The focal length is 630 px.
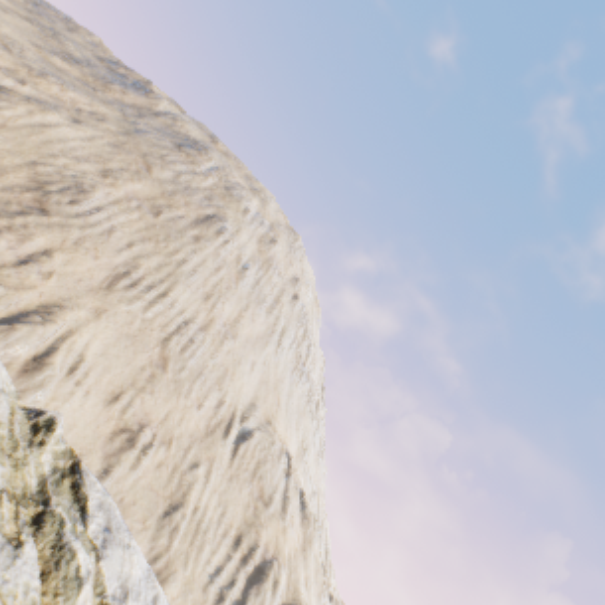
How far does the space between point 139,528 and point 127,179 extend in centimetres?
2964

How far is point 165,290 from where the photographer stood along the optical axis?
171 feet

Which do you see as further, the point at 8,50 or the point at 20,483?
the point at 8,50

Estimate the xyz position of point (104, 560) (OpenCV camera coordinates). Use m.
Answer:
(-4.43, 5.99, 16.24)

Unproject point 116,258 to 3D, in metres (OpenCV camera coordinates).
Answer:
(-12.70, -3.17, 48.48)

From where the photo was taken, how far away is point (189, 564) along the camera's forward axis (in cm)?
3898

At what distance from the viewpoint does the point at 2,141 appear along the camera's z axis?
4556 cm

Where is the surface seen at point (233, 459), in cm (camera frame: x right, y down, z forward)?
(-485, 1180, 5047)

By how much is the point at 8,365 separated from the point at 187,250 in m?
25.0

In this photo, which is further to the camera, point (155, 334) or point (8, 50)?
point (8, 50)

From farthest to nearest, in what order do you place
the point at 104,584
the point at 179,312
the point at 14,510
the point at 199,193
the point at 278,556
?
the point at 199,193 > the point at 179,312 > the point at 278,556 > the point at 104,584 > the point at 14,510

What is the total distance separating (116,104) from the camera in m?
68.7

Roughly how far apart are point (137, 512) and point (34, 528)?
77.2 feet

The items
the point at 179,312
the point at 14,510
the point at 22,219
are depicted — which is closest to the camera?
the point at 14,510

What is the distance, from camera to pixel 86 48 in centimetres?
7927

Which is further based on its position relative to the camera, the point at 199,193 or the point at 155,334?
the point at 199,193

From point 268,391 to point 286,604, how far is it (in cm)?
2312

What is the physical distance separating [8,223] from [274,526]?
91.1 feet

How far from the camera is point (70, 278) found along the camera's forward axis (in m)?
42.9

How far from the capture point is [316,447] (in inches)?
3076

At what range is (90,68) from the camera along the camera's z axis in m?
72.2

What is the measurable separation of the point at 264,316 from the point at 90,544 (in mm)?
52946

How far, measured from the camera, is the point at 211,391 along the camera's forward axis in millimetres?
52332
